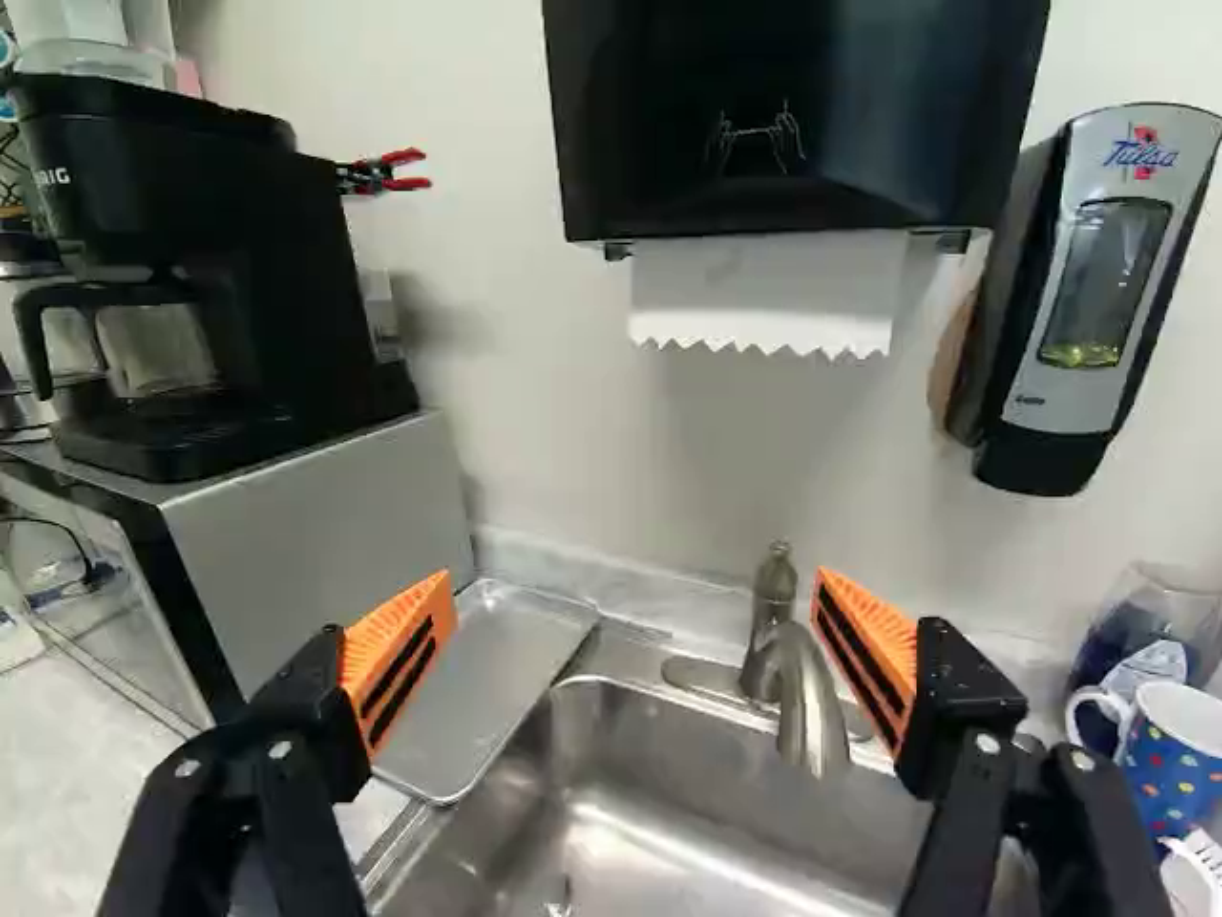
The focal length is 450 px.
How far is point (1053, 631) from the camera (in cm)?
51.2
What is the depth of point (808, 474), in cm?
55.5
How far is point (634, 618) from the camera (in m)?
0.694
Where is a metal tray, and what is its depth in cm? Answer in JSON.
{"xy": [520, 635], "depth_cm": 66.9}
